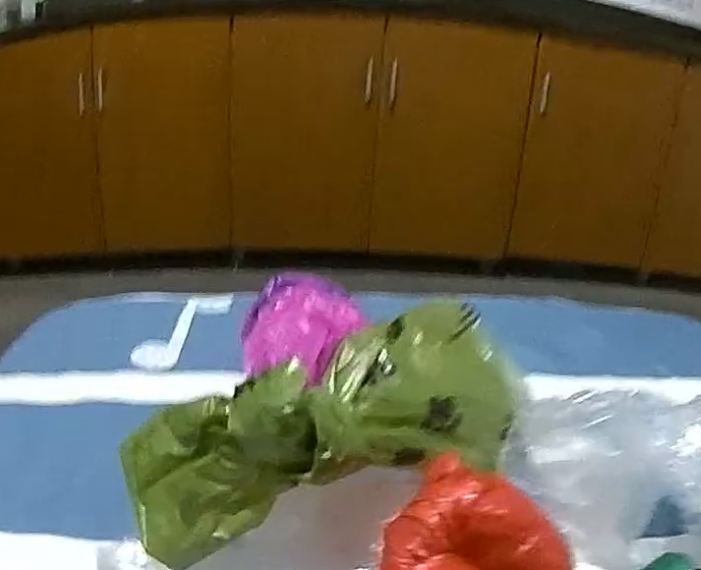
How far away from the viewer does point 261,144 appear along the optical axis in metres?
1.55

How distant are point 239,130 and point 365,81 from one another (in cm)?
33.9

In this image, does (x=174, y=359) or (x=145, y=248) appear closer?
(x=174, y=359)

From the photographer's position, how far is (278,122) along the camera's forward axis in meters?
1.52

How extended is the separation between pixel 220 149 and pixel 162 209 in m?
0.23

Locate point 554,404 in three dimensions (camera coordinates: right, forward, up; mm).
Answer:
(74, 208, -42)

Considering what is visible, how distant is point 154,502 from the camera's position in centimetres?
18.3

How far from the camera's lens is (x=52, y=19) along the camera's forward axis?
54.46 inches

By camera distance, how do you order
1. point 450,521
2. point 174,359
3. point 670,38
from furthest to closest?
point 670,38
point 174,359
point 450,521

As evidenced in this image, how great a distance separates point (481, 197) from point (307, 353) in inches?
54.00

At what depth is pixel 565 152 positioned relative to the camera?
1523 millimetres

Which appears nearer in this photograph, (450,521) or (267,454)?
(450,521)

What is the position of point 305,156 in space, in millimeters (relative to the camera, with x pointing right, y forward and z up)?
(-122, 1556, 336)

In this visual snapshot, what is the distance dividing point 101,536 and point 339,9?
140.0cm

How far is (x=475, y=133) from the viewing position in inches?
59.66

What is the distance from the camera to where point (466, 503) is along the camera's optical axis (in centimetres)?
13.6

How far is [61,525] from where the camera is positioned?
246 mm

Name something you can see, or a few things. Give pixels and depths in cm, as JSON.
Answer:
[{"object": "foil wrapper", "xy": [324, 434], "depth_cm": 16.7}]
